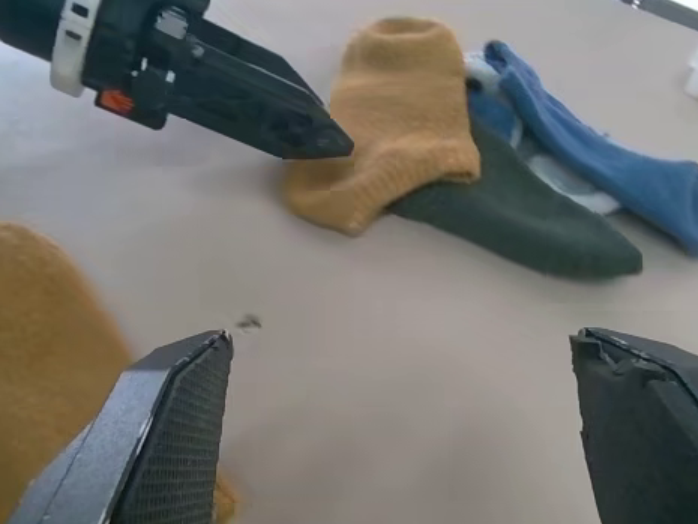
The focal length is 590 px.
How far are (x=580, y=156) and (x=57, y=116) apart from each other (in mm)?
269

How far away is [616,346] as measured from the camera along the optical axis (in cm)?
9.3

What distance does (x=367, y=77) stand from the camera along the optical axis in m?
0.331

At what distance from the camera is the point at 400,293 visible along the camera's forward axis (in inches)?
9.54

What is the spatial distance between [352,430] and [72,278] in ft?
0.349

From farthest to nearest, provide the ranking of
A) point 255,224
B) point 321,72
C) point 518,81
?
1. point 321,72
2. point 518,81
3. point 255,224

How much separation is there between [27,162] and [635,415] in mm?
271

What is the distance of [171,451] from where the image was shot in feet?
0.235

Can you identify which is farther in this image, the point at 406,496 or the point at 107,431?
the point at 406,496

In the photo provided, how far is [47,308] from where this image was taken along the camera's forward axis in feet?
0.611

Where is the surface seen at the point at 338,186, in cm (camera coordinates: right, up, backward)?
(-0.5, 3.3, -26.7)

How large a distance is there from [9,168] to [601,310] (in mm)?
266

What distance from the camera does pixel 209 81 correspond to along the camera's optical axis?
9.47 inches

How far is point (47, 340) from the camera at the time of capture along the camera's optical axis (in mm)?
178

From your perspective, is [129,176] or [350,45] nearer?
[129,176]

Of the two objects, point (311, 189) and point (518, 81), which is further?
point (518, 81)

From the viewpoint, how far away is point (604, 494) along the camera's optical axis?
0.086m

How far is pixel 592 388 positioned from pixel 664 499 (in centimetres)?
2.6

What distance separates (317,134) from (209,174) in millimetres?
57

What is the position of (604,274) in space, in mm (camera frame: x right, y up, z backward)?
(116, -6, -268)

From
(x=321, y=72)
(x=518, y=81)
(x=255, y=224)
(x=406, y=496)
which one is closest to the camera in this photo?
(x=406, y=496)

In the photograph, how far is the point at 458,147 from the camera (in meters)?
0.282

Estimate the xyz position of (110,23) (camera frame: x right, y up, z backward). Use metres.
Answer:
(-0.089, 0.089, -0.222)
